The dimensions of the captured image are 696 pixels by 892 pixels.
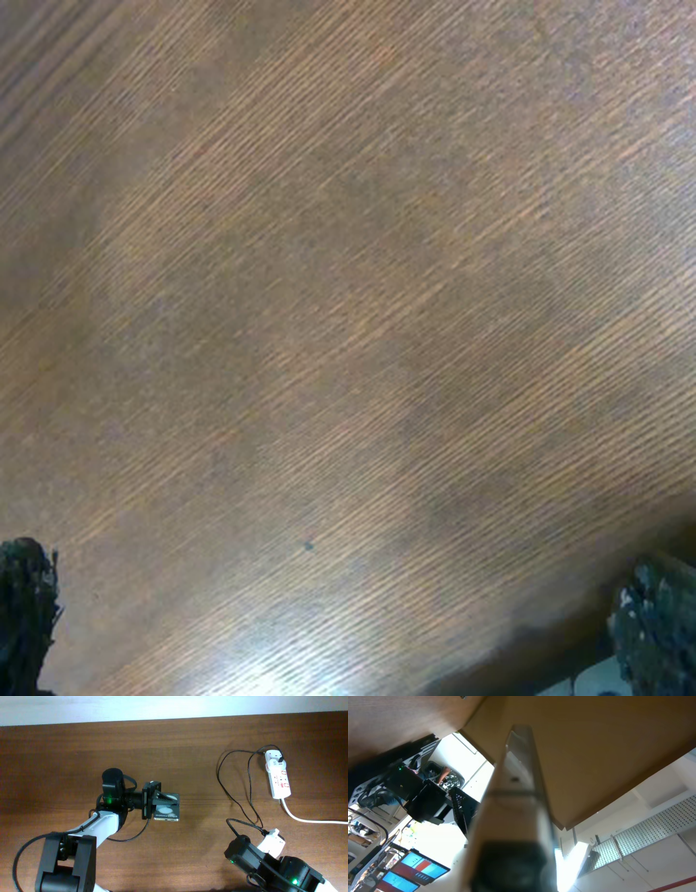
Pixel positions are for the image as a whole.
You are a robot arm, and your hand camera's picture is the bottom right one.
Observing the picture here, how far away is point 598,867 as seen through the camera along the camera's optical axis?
2594 mm

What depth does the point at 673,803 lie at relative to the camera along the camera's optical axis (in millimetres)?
2191

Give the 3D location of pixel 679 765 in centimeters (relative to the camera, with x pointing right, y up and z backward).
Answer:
(161.7, 29.8, -179.8)

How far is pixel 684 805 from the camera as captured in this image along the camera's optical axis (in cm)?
208.6

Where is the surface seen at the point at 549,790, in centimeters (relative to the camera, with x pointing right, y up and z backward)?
(14.4, 2.4, -94.2)

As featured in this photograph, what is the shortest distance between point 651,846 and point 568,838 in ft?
4.436

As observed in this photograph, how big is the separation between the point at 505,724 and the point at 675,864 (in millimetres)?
2826

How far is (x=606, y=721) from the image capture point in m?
0.760

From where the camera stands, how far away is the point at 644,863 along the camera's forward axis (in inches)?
92.60

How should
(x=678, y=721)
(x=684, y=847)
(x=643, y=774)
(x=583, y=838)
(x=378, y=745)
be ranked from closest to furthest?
(x=378, y=745) → (x=678, y=721) → (x=643, y=774) → (x=684, y=847) → (x=583, y=838)

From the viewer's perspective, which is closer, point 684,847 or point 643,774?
point 643,774

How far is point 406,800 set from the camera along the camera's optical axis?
39.9 centimetres

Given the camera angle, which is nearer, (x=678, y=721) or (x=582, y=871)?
(x=678, y=721)

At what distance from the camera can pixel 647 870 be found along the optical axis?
2.403 metres

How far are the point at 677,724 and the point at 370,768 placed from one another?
1.061 metres

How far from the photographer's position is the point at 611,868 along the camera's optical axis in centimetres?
251.3

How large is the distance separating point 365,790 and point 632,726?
0.931 metres
